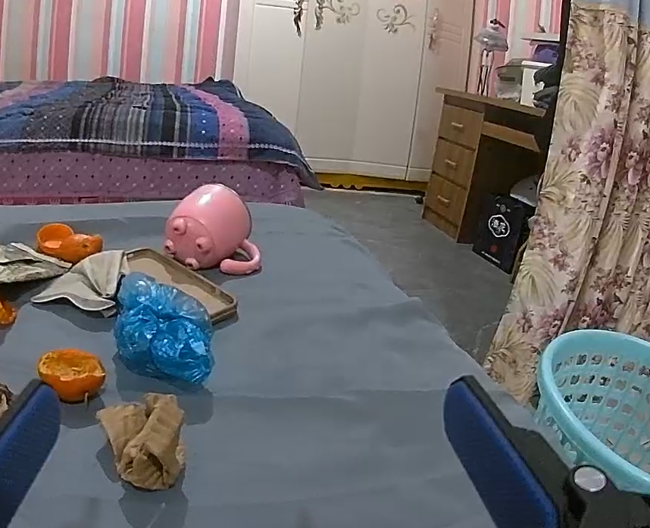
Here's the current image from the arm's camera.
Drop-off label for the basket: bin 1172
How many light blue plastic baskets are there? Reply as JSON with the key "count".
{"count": 1}
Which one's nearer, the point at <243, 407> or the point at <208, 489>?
The point at <208, 489>
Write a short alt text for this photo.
A bedroom seen over a grey-covered surface scattered with orange peel, crumpled scraps and a pink pig-like object, with a basket at the side.
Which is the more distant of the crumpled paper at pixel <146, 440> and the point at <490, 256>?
The point at <490, 256>
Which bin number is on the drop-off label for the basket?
The label says bin 1172.
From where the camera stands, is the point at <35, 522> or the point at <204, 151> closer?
The point at <35, 522>
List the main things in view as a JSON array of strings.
["pink pig-like object", "blue plastic bag", "orange peel", "crumpled brown paper", "grey cloth", "tray", "light blue basket", "bed", "white wardrobe", "wooden desk", "floral curtain", "lamp"]
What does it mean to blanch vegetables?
Boil them briefly, then cool them quickly in iced water.
